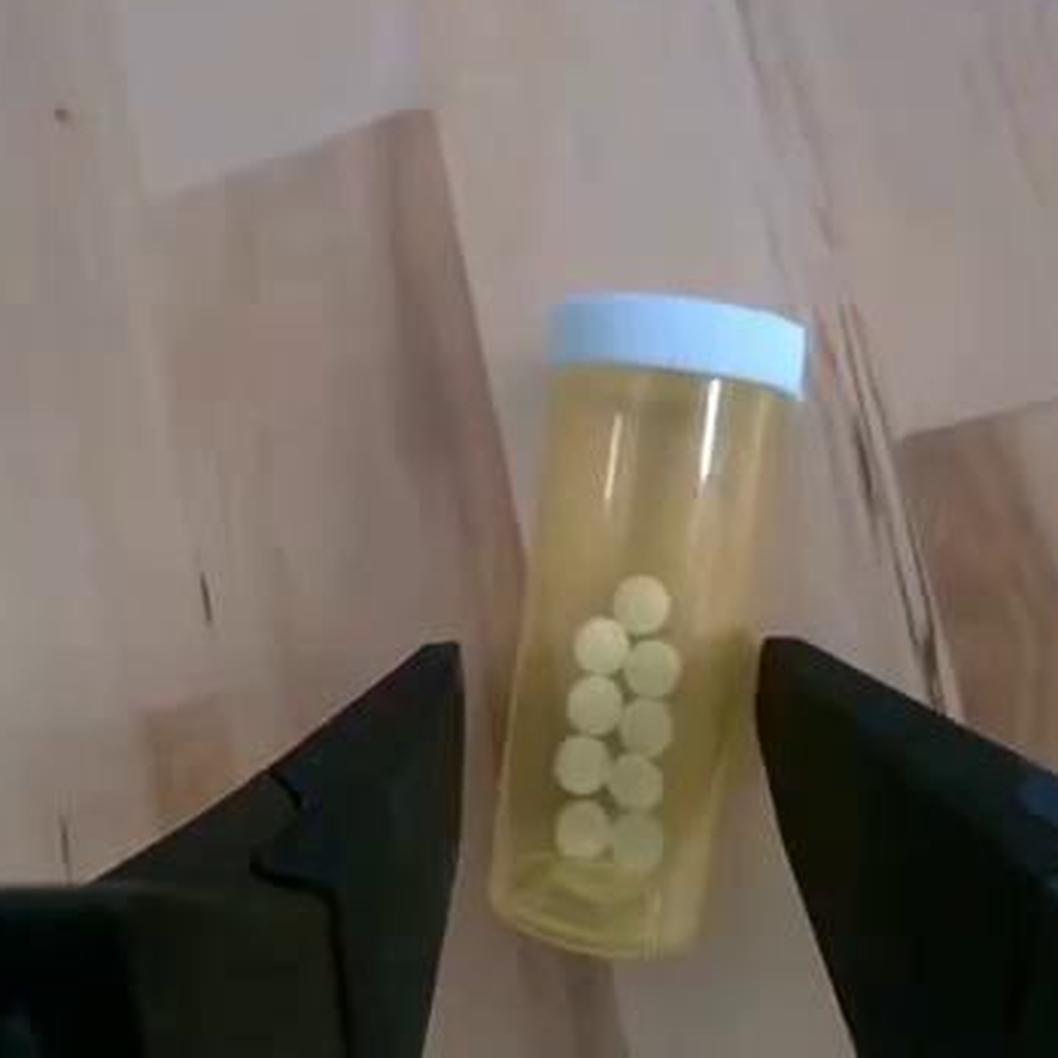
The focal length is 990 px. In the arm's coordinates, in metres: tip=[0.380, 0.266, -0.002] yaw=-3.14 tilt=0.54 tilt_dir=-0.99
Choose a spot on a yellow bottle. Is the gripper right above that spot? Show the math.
Yellow bottle: at (630, 633)
Going straight down, the gripper lands at: (632, 677)
Error right in the picture ≈ -0.001 m
Error up in the picture ≈ 0.004 m
Picture right, in the arm's axes = (cos(yaw), sin(yaw)) = (cos(-3.14), sin(-3.14)) = (-1.000, -0.002)
Picture up, in the arm's axes = (-sin(yaw), cos(yaw)) = (0.002, -1.000)
Move = error right * picture right + error up * picture up = -0.001 * (-1.000, -0.002) + 0.004 * (0.002, -1.000) = (0.001, -0.004) m
Target = tip + move = (0.380, 0.266) + (0.001, -0.004) = (0.381, 0.262) m
Length of the move = sqrt(0.001^2 + (-0.004)^2) = 0.004 m
Lined up (within 0.02 m)? 0.004 < 0.02, so yes
